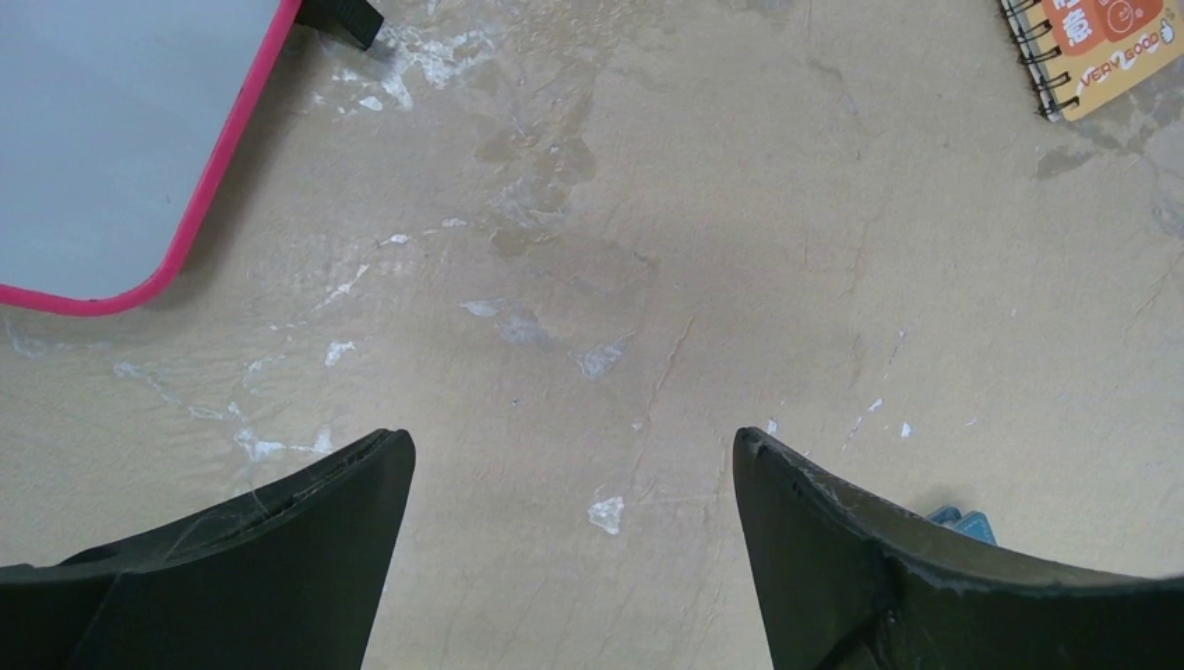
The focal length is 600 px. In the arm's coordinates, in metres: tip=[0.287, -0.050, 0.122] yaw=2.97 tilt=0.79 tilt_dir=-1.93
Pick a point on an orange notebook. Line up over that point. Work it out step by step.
Orange notebook: pixel (1095, 42)
Going straight down, the gripper lands at: (533, 385)
Offset right in the image ≈ 0.257 m
Offset up in the image ≈ 0.156 m
Image right, in the arm's axes = (cos(yaw), sin(yaw)) = (cos(2.97), sin(2.97)) = (-0.985, 0.171)
Image up, in the arm's axes = (-sin(yaw), cos(yaw)) = (-0.171, -0.985)
Move = offset right * image right + offset up * image up = 0.257 * (-0.985, 0.171) + 0.156 * (-0.171, -0.985) = (-0.280, -0.110) m
Target = tip + move = (0.287, -0.050) + (-0.280, -0.110) = (0.007, -0.160) m
Length of the move = sqrt((-0.280)^2 + (-0.110)^2) = 0.301 m
Already lined up (within 0.02 m)? 0.301 >= 0.02, so no
